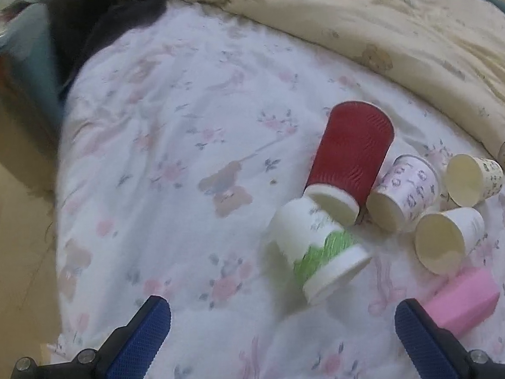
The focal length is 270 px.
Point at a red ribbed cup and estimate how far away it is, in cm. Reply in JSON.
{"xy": [349, 156], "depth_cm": 26.0}
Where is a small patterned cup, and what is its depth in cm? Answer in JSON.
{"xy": [472, 180], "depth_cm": 27.0}
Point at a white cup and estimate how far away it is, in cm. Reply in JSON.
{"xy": [449, 240], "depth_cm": 24.2}
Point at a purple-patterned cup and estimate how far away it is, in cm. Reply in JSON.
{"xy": [403, 197], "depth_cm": 24.9}
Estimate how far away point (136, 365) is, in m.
0.075
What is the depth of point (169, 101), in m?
0.328
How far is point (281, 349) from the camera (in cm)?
23.1
